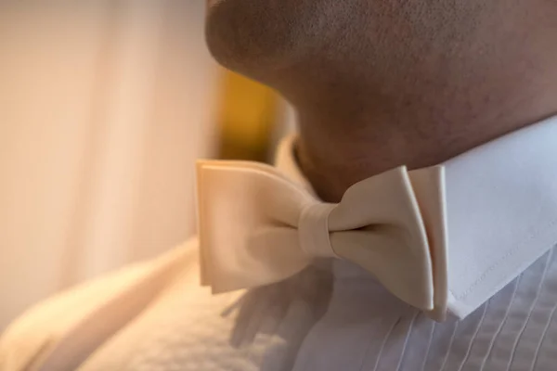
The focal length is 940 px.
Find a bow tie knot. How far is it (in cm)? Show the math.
Pixel: (316, 230)
Opposite edges: (314, 202), (317, 257)
Apparent size = sqrt((317 - 314)**2 + (257 - 202)**2) = 55 px
Physical size ~ 2.2 cm
Distance = focal length * physical size / apparent size = 940 * 2.2 / 55 = 37.6 cm
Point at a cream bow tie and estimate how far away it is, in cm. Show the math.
Pixel: (311, 229)
Opposite edges: (198, 211), (443, 253)
Apparent size = sqrt((443 - 198)**2 + (253 - 211)**2) = 249 px
Physical size ~ 10.6 cm
Distance = focal length * physical size / apparent size = 940 * 10.6 / 249 = 40.0 cm
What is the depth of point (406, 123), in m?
0.424
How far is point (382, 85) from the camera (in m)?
0.419
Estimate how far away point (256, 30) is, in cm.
40.6
